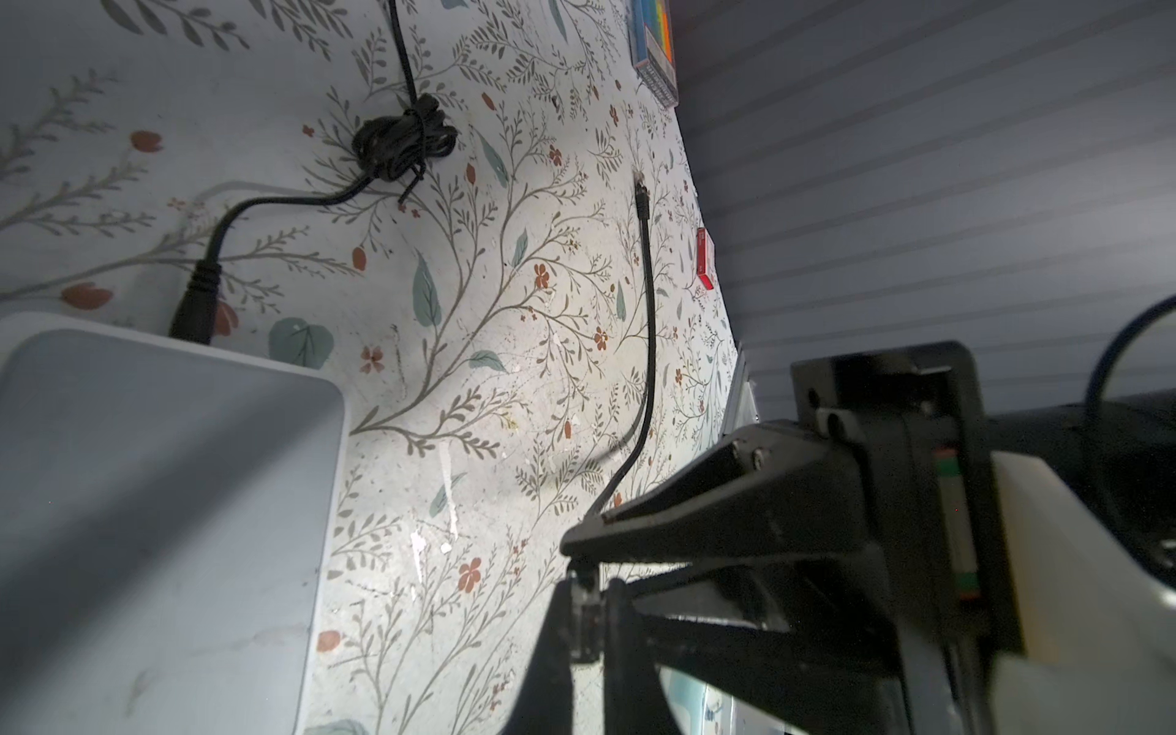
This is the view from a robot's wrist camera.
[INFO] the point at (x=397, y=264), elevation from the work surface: 0.0 cm.
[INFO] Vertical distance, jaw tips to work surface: 10.3 cm.
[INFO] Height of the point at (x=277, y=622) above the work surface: 2.2 cm.
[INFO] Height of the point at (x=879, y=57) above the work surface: 22.5 cm.
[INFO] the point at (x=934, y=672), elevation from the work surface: 16.7 cm.
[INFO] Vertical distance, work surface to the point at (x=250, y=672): 2.2 cm.
